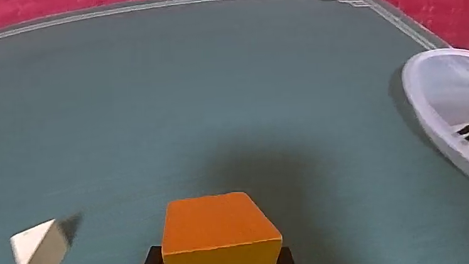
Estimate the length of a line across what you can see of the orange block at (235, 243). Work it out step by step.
Real size ≈ 3.1 cm
Edge pixels: (162, 255), (281, 237)
Size in the image = sqrt((281 - 162)^2 + (255 - 237)^2) = 120 px
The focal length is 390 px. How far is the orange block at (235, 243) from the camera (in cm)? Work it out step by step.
Distance from the camera = focal length * real size / size in the image = 390 * 3.1 / 120 = 10.1 cm
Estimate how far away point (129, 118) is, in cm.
32.4
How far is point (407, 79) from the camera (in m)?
0.311
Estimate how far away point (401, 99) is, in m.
0.349
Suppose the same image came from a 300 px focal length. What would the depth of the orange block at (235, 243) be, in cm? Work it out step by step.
Distance from the camera = focal length * real size / size in the image = 300 * 3.1 / 120 = 7.8 cm
